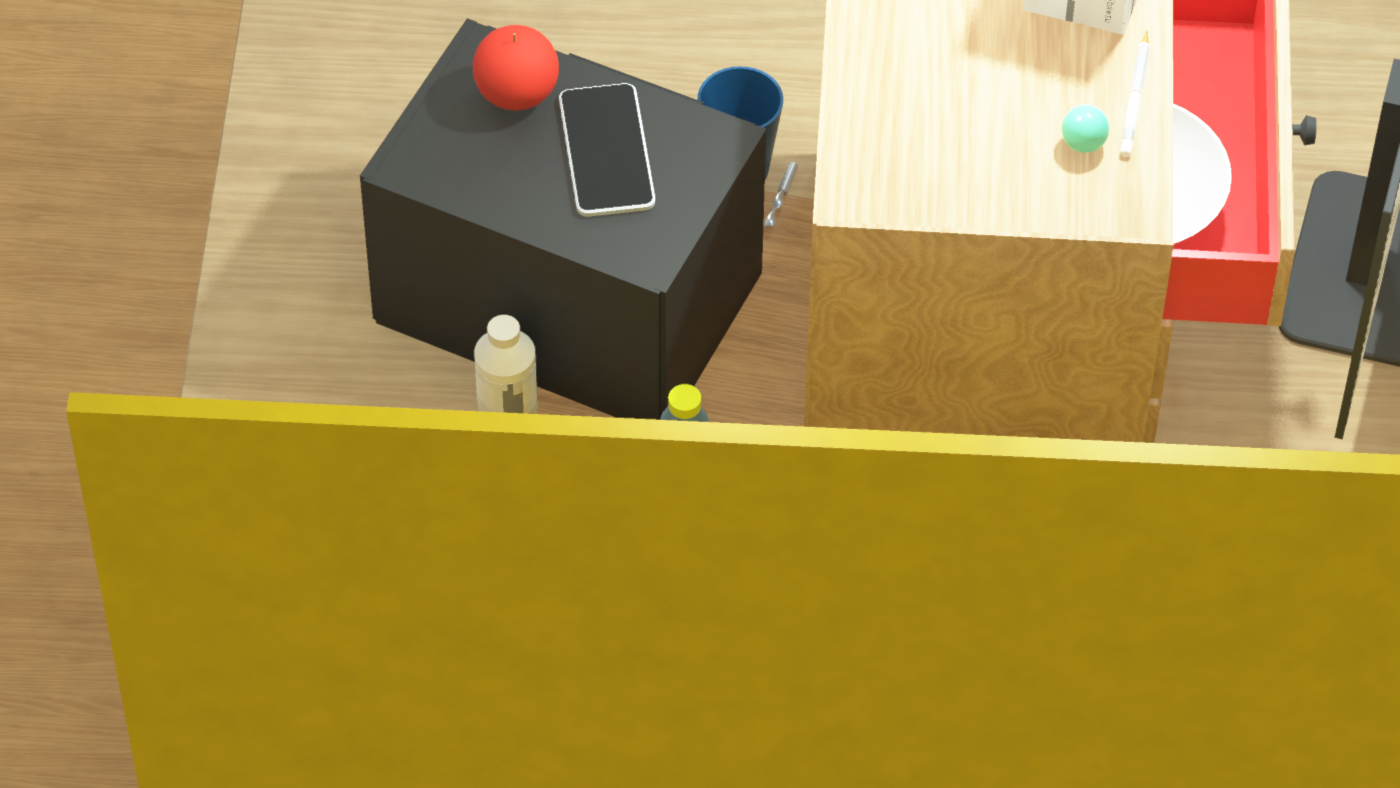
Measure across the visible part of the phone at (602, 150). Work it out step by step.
Physical span ≈ 7.2 cm
Edge pixels: (568, 156), (644, 143)
Span in pixels = √((644 − 568)² + (156 − 143)²) = 77 px
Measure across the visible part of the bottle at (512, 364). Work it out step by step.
Physical span ≈ 5.6 cm
Edge pixels: (475, 366), (535, 363)
Span in pixels = √((535 − 475)² + (366 − 363)²) = 60 px
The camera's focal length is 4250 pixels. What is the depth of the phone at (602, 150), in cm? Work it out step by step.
Distance = focal length × physical span / span in pixels = 4250 × 7.2 / 77 = 397.4 cm
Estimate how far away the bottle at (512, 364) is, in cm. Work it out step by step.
Distance = focal length × physical span / span in pixels = 4250 × 5.6 / 60 = 396.7 cm
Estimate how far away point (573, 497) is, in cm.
357.2
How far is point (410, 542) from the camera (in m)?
3.64
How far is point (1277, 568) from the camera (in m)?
3.60
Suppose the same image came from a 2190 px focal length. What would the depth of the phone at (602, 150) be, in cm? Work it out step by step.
Distance = focal length × physical span / span in pixels = 2190 × 7.2 / 77 = 204.8 cm
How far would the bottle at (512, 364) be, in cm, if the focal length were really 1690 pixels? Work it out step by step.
Distance = focal length × physical span / span in pixels = 1690 × 5.6 / 60 = 157.7 cm
